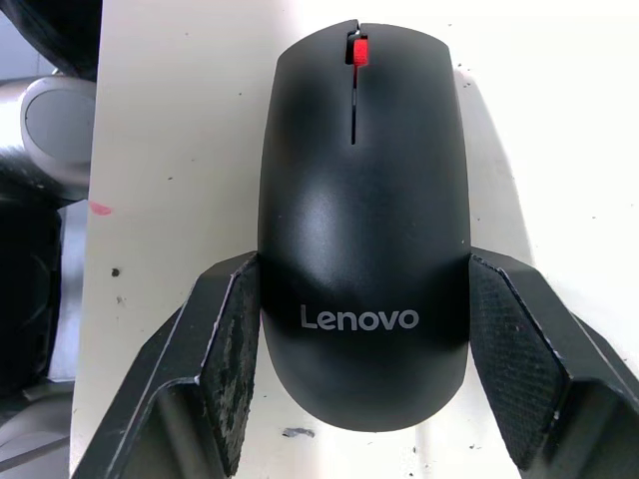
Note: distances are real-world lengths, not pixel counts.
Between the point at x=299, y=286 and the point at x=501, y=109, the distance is 9 centimetres.
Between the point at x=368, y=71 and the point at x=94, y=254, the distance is 11 centimetres.
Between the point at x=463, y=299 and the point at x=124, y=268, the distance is 11 centimetres.
